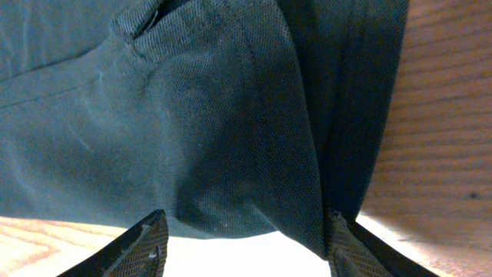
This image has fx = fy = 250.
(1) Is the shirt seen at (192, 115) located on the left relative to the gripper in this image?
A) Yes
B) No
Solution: A
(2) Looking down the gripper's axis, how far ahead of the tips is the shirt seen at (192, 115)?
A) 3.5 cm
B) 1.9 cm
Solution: A
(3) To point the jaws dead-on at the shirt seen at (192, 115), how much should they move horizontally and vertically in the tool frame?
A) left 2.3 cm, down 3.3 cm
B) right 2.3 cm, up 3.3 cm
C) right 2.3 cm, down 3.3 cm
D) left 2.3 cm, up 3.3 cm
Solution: D
